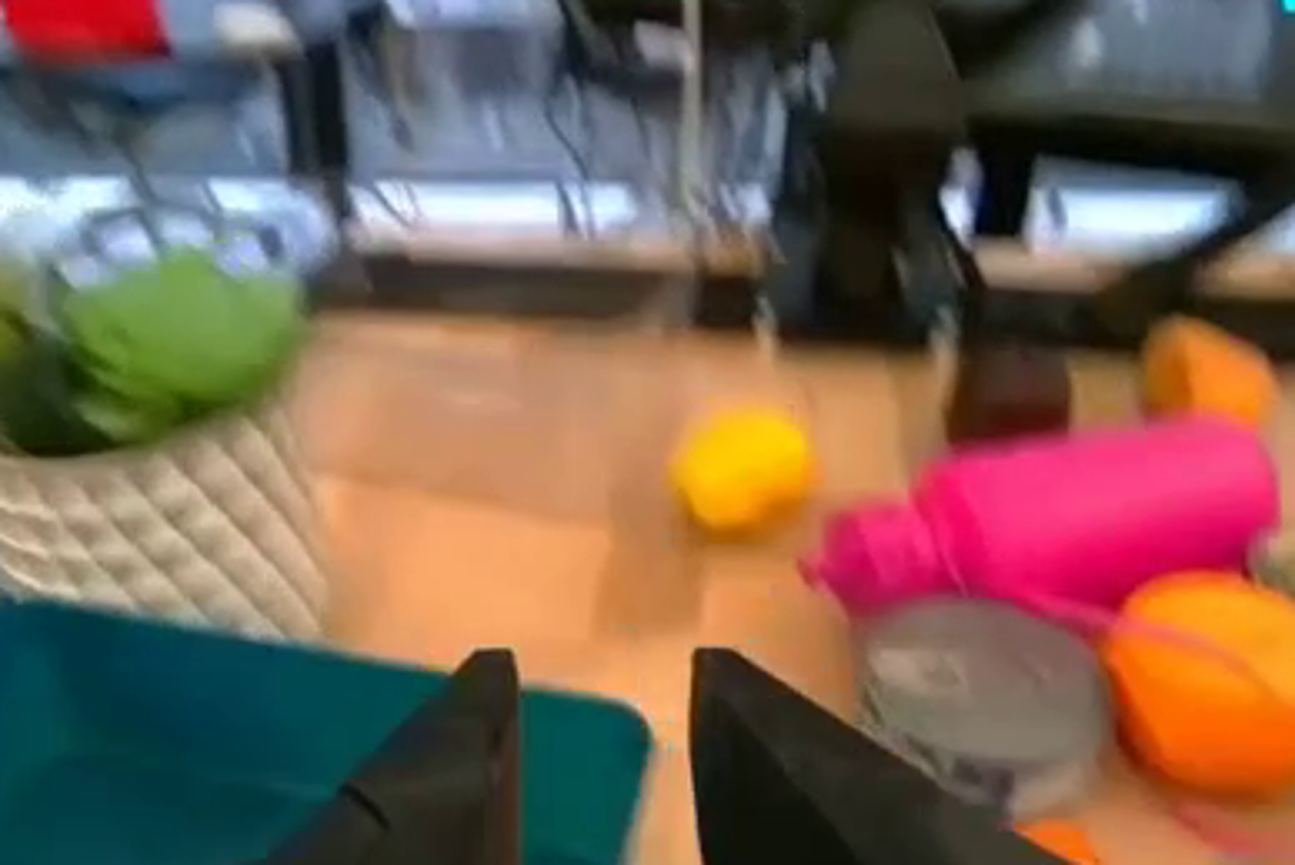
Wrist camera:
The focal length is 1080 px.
Which side of the image centre is crowded by the bottle near 1039,526, left or right?
right

Would the test x < width / 2 evaluate to true for the bottle near 1039,526?
no

